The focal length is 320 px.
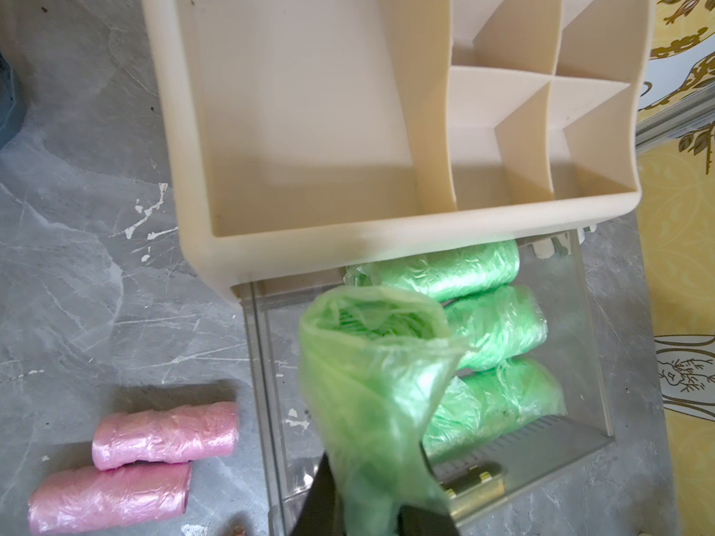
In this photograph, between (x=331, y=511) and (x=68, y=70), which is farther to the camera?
(x=68, y=70)

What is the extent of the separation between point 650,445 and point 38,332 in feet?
2.511

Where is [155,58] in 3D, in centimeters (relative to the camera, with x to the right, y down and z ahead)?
(-5.2, -5.1, 8.3)

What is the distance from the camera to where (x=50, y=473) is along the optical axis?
262 mm

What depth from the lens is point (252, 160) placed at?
0.388 feet

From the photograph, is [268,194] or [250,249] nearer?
[250,249]

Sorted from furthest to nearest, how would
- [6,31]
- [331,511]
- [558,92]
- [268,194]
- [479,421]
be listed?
[6,31] > [479,421] > [558,92] > [268,194] > [331,511]

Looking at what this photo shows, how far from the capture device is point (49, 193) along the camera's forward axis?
291 millimetres

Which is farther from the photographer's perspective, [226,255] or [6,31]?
[6,31]

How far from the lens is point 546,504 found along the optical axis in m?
0.396

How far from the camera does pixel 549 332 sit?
0.650 ft

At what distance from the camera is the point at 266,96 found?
0.124 metres

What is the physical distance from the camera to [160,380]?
0.962 ft

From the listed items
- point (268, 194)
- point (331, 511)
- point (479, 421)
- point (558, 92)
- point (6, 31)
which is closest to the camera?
point (331, 511)

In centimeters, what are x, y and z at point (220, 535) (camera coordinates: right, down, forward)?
(-12.0, 22.2, 28.9)

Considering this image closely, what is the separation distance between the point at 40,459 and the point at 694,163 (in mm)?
935

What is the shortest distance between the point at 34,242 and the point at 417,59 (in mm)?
345

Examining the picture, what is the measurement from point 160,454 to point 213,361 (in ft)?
0.251

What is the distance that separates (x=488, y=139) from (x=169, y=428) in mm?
303

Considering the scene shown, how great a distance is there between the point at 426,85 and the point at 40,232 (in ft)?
1.131

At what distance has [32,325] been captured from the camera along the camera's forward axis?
0.273m

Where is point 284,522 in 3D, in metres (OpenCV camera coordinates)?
(-0.032, 0.105, 0.142)

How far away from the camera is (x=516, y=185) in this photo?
153mm
